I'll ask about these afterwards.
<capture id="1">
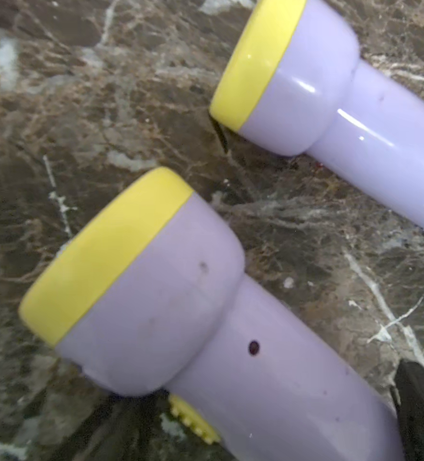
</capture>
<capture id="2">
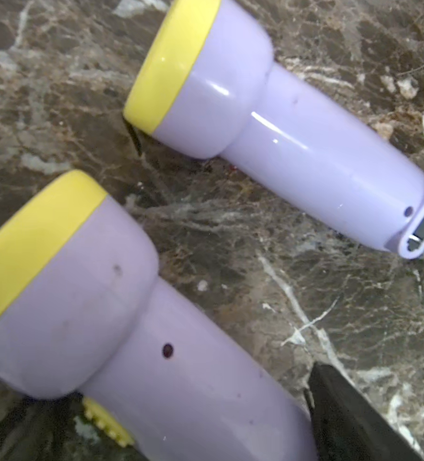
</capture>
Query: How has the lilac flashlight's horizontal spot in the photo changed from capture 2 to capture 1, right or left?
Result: right
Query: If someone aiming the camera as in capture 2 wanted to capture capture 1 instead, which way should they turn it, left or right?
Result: left
